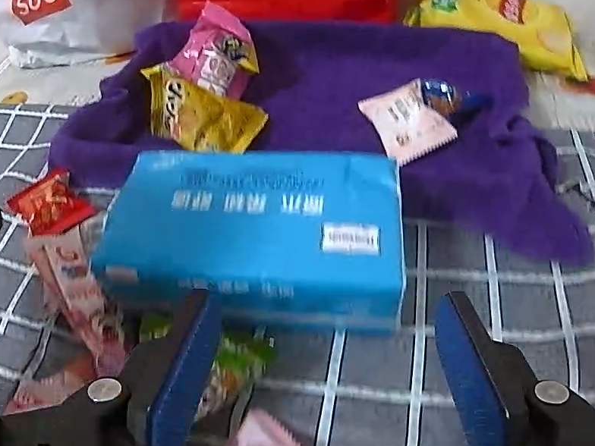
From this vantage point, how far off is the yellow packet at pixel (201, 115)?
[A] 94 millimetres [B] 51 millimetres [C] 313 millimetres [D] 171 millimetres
C
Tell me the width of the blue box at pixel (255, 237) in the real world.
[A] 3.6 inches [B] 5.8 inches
A
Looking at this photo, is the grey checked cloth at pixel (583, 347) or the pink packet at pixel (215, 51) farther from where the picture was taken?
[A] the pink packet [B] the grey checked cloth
A
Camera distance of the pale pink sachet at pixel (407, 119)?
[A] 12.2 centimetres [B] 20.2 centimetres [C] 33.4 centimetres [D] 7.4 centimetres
C
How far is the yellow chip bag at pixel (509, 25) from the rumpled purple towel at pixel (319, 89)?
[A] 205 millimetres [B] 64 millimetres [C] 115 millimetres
A
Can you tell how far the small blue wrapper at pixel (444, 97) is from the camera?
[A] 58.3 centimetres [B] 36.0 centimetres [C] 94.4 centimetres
B
